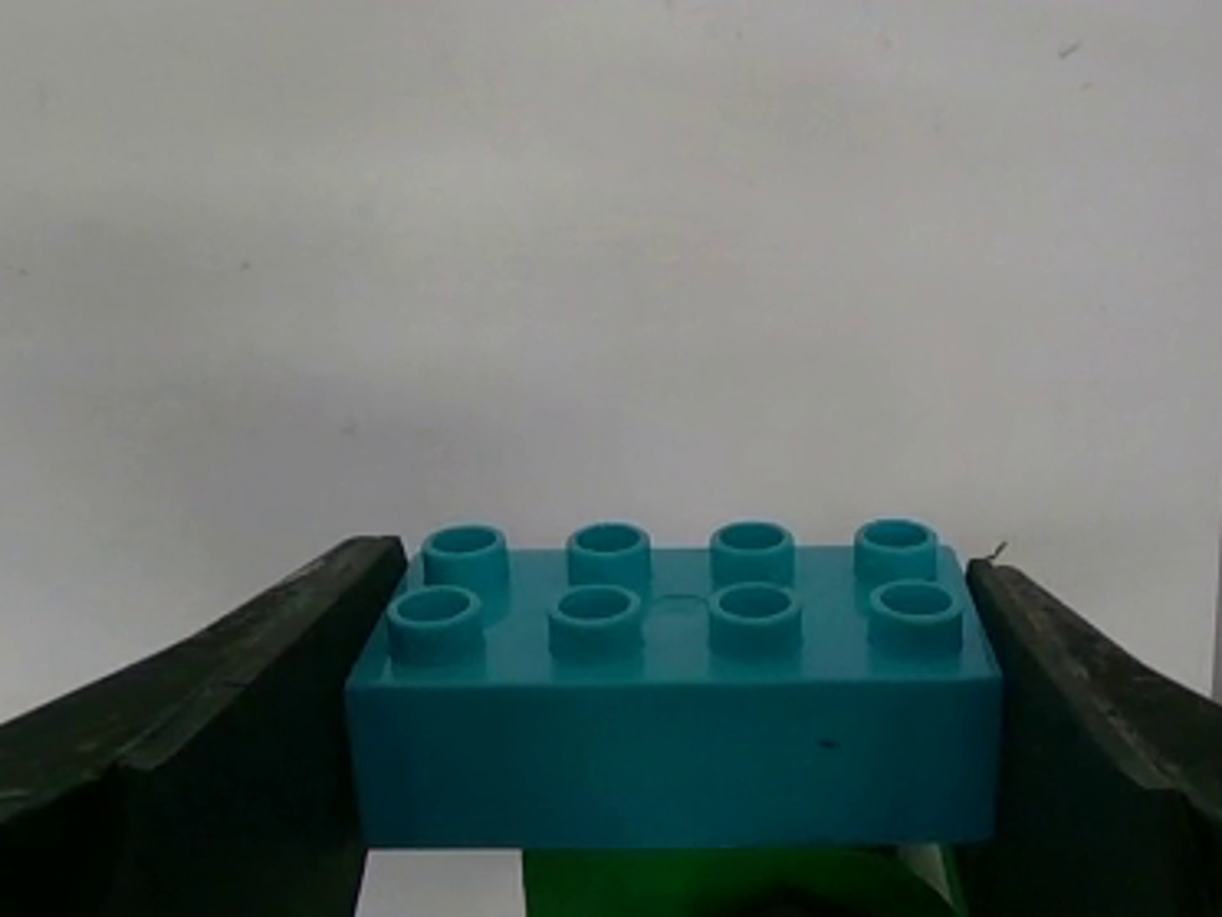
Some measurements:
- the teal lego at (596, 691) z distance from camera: 12.1cm
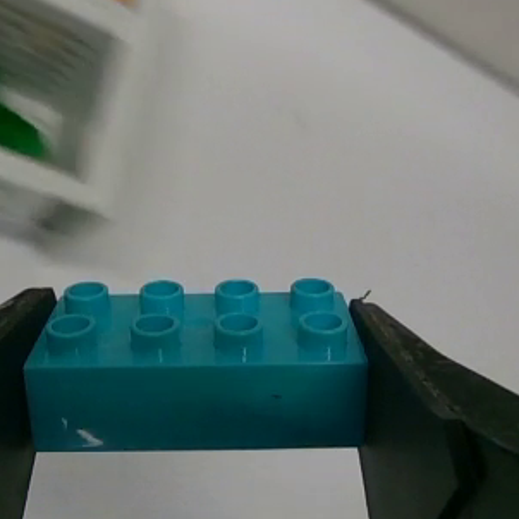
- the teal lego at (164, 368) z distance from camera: 12.2cm
